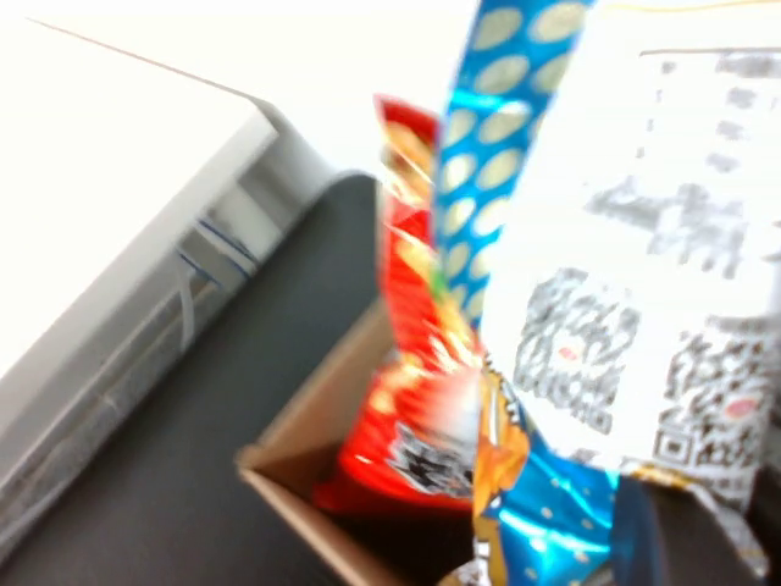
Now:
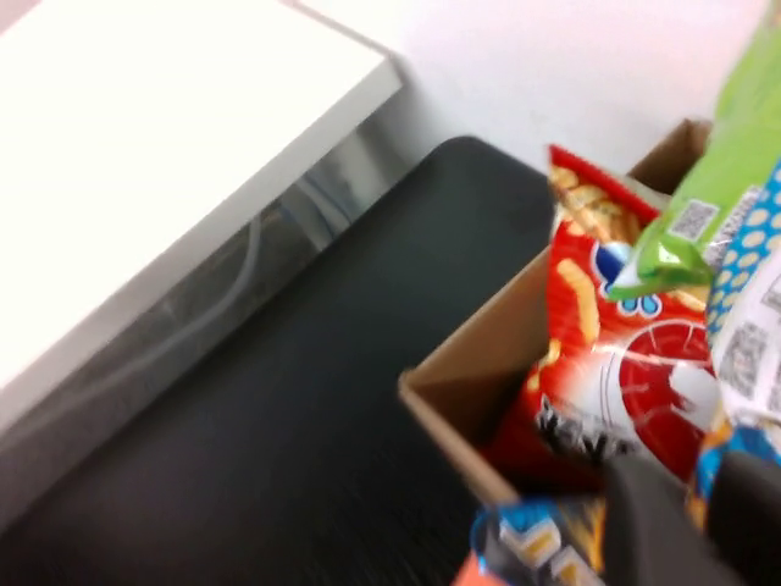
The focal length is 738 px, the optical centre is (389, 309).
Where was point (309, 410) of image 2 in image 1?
[201, 506]
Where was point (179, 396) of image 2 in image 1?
[61, 513]
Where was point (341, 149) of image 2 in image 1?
[226, 204]
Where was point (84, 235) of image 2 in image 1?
out of view
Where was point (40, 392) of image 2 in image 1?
out of view
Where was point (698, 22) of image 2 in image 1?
out of view
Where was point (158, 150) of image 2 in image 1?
[21, 244]
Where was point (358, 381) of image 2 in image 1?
hidden
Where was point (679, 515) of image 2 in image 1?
on the gripper
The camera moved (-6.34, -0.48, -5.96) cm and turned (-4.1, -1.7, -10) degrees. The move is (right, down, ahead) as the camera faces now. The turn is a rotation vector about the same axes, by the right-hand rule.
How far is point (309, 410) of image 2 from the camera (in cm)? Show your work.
Match in image 1: (201, 506)
Lens distortion: small
Without the rotation = (201, 506) rotated by (4.1, 1.7, 10) degrees = (201, 417)
Parallax in x = 201 − 309 = -108 px
Pixels from centre = 201 − 389 = -188 px
Depth = (focal length × move right − pixels from centre × move ahead) ÷ parallax = (738 × (-6.34) − (-188) × (-5.96)) ÷ (-108) = (-4678.92 − 1120.48) ÷ (-108) = -5799.4 ÷ (-108) = 53.7 cm
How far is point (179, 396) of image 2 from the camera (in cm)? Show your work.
Match in image 1: (61, 513)
Lens distortion: small
Without the rotation = (61, 513) rotated by (4.1, 1.7, 10) degrees = (66, 399)
Parallax in x = 66 − 179 = -113 px
Pixels from centre = 66 − 389 = -323 px
Depth = (focal length × move right − pixels from centre × move ahead) ÷ parallax = (738 × (-6.34) − (-323) × (-5.96)) ÷ (-113) = (-4678.92 − 1925.08) ÷ (-113) = -6604 ÷ (-113) = 58.4 cm
